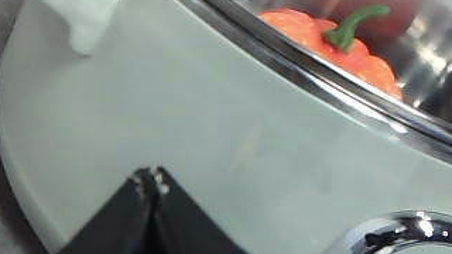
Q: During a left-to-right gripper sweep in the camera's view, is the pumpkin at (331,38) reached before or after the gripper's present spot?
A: after
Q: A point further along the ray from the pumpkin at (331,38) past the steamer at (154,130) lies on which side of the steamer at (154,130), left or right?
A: left
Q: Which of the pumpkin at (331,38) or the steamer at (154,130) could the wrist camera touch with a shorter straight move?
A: the steamer
